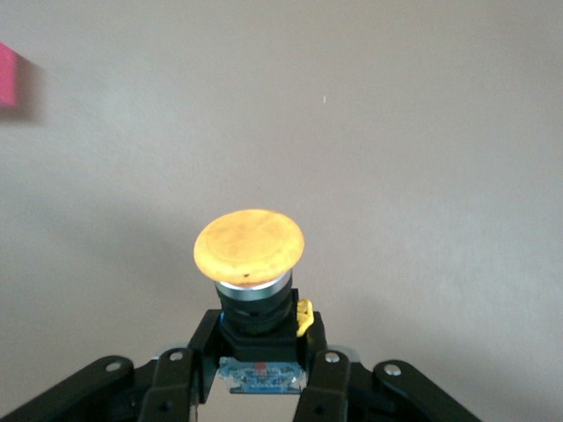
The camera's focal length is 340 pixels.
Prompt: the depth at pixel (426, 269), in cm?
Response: It's roughly 31.9 cm from the lens.

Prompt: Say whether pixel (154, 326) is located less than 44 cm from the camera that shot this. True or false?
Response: True.

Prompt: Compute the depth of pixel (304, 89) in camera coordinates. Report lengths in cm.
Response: It's about 33.7 cm away.

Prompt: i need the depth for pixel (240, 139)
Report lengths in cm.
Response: The camera is 33.6 cm from pixel (240, 139).

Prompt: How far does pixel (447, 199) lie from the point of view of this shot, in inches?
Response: Its depth is about 12.7 in.

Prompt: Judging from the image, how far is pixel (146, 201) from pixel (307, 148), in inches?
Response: Roughly 6.6 in.

